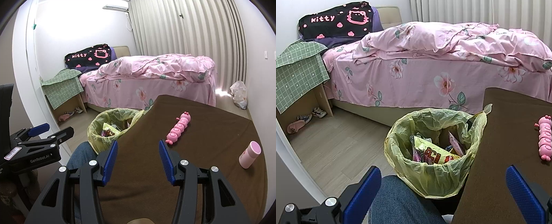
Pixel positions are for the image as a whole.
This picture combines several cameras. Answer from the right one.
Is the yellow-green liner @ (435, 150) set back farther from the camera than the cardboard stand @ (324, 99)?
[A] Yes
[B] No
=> [B]
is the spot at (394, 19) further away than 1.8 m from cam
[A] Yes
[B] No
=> [A]
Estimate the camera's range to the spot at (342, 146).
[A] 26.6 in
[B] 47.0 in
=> [B]
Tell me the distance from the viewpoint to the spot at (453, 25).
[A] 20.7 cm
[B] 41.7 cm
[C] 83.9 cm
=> [C]
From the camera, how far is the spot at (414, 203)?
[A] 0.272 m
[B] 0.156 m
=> [A]
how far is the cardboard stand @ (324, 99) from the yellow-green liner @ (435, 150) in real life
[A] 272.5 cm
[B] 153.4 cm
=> [B]
